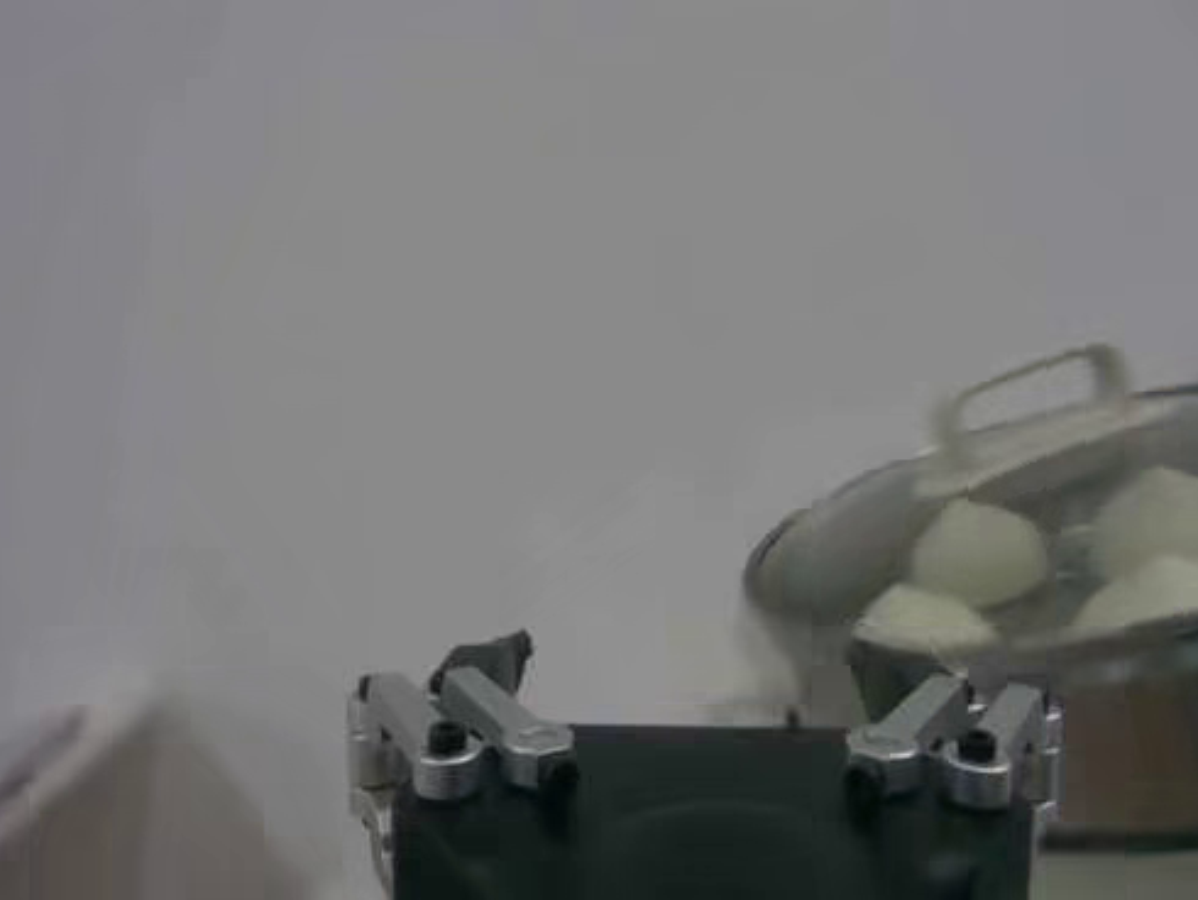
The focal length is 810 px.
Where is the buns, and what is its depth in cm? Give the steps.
Pixel: (979, 549)
Endpoints: (924, 533), (1042, 579)
Size in pixels = sqrt((1042 - 924)**2 + (579 - 533)**2) = 127 px
Actual size ~ 6.4 cm
Depth = focal length * actual size / size in pixels = 810 * 6.4 / 127 = 40.8 cm
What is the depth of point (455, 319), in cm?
65.4
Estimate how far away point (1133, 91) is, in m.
0.642
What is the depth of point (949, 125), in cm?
64.7
